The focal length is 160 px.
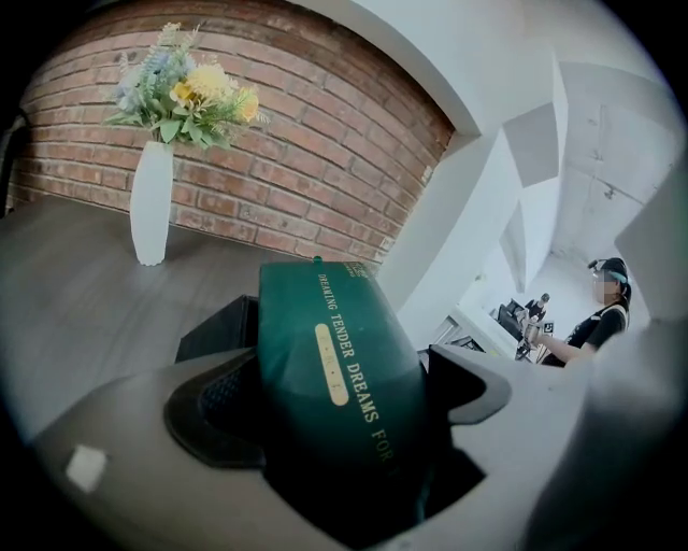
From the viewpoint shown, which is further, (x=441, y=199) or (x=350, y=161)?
(x=441, y=199)

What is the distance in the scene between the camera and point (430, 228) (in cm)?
49.6

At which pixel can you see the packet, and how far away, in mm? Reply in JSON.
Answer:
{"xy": [341, 343], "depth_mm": 85}

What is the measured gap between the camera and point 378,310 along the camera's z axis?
0.100 meters

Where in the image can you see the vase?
(152, 205)

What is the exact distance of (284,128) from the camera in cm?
30.0

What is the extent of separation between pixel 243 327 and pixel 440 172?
2.279 feet

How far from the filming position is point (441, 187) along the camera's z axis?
47.5 centimetres

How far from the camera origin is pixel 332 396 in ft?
0.219

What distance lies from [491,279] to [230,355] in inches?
73.41

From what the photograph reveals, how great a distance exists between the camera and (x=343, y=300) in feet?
0.334

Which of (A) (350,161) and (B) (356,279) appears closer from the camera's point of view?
(B) (356,279)

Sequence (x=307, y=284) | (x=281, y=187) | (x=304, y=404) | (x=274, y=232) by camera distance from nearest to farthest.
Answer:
(x=304, y=404), (x=307, y=284), (x=281, y=187), (x=274, y=232)

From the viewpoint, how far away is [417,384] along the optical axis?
75mm

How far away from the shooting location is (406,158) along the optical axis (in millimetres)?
448

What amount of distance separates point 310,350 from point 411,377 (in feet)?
0.189

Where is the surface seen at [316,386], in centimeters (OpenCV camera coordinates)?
(-1.5, 5.6, 6.9)

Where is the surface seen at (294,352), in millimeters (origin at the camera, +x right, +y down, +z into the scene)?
(-28, 43, 81)

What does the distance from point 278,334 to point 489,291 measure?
180.0 centimetres

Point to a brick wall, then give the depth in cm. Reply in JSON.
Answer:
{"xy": [300, 129], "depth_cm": 31.5}
